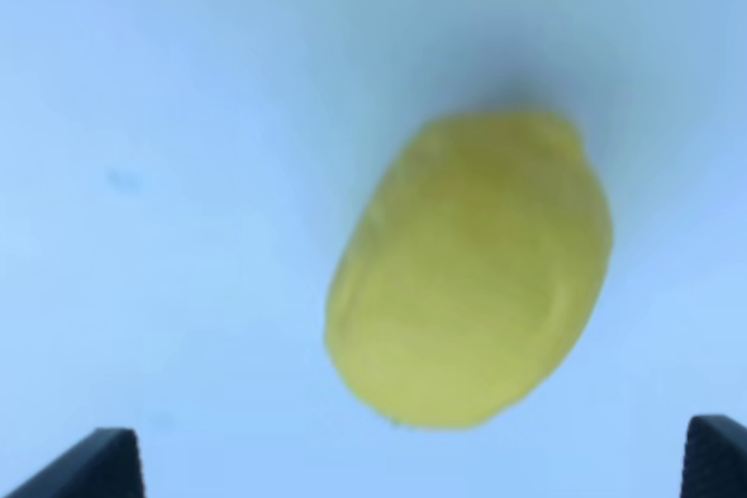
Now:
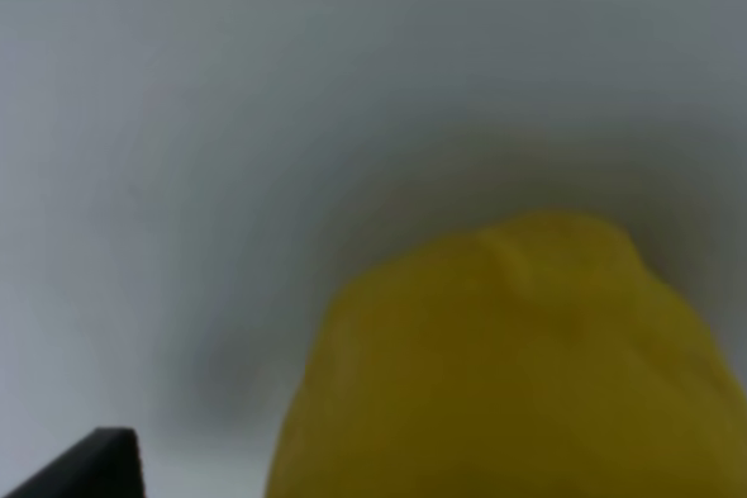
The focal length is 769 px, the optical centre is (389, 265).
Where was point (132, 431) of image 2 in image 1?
on the gripper
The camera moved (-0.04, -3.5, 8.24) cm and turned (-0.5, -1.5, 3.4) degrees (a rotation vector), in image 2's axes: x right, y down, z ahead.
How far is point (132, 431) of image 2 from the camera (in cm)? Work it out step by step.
In image 1: it moves with the camera, so can't triangulate
Depth by eye ≈ 11.5 cm
